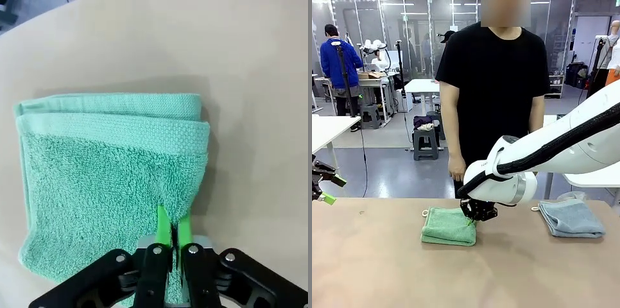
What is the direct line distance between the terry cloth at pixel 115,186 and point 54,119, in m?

0.068 m

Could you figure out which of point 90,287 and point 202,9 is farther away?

point 202,9

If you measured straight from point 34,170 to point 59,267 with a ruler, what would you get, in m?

0.090 m

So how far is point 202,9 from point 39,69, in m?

0.159 m

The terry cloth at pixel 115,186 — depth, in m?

0.153 m

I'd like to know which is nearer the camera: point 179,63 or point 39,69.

point 179,63

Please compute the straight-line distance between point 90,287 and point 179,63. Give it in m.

0.139 m

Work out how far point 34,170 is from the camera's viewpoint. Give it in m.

0.182 m

